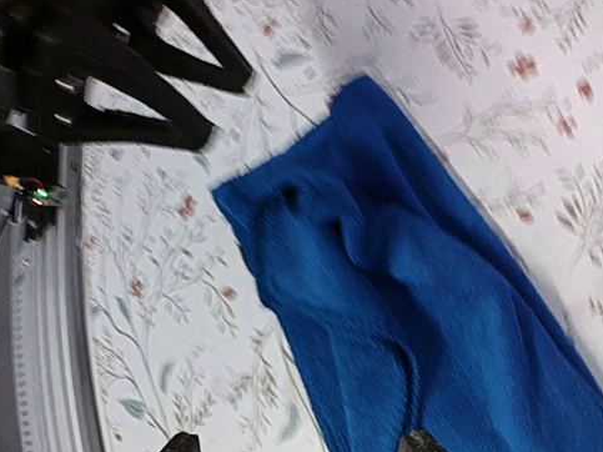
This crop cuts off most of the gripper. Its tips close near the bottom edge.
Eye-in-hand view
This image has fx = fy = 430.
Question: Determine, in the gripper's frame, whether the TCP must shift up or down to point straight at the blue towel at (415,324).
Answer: The gripper should go down.

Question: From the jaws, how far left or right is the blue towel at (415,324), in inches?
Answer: 2.2 inches right, more or less.

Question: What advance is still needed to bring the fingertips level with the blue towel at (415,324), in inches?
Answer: Close to 3.6 inches.

